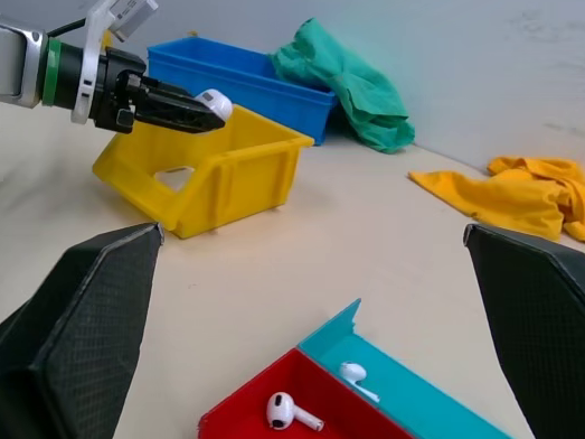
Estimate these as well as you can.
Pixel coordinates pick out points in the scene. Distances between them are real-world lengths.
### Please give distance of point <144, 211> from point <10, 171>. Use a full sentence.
The distance of point <144, 211> from point <10, 171> is about 16.9 centimeters.

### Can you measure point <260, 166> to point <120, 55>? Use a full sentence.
In the real scene, point <260, 166> and point <120, 55> are separated by 15.5 centimeters, point to point.

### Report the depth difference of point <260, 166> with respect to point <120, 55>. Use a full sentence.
Along the optical axis, point <260, 166> lies beyond point <120, 55> by 7.5 centimeters.

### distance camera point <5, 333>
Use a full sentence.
Point <5, 333> sits 5.9 centimeters from the camera.

